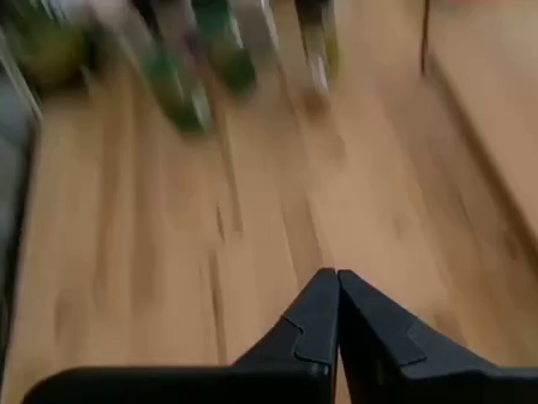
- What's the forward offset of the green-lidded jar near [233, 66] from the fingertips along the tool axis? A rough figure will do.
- The green-lidded jar near [233, 66]: 0.41 metres.
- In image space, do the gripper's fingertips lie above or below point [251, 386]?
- The gripper's fingertips appear above point [251, 386] in the shot.
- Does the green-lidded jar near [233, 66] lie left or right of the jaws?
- That's left.
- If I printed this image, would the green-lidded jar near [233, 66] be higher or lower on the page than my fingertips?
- The green-lidded jar near [233, 66] is higher in the image.
